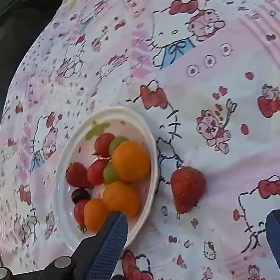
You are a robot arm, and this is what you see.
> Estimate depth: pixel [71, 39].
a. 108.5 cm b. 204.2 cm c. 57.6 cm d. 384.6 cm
c
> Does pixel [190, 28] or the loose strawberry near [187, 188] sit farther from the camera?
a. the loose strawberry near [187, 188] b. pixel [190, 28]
b
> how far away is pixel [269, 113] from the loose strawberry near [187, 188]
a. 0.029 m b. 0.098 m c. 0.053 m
b
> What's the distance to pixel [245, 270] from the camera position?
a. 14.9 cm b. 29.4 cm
a
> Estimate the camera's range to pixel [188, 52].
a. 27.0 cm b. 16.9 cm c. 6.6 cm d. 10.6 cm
a
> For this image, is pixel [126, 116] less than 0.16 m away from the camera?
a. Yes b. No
b
